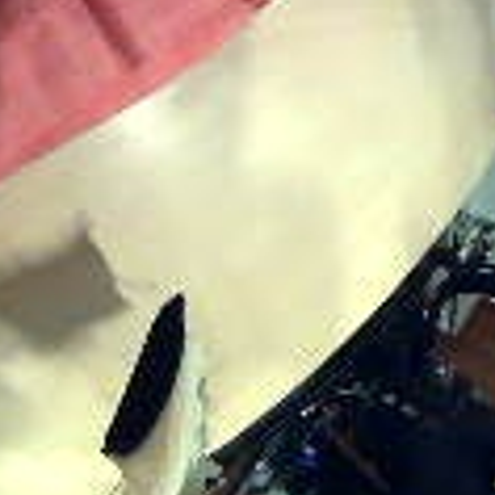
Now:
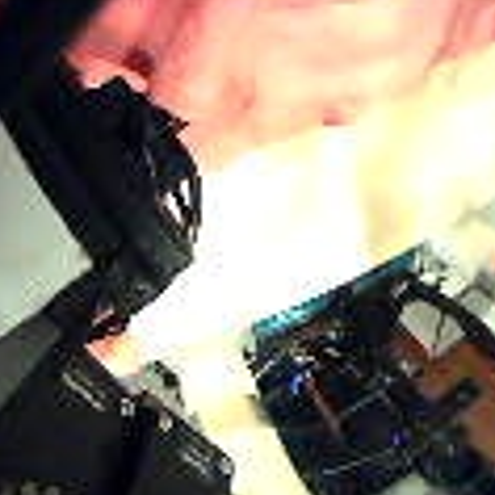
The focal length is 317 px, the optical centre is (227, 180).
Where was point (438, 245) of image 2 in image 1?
[478, 201]
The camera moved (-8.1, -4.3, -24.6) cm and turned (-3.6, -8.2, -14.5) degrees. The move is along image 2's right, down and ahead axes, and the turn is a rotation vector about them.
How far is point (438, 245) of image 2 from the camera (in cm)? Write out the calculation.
Same point in image 1: (478, 201)
Lens distortion: too large to triangulate
Depth ~ 47.6 cm
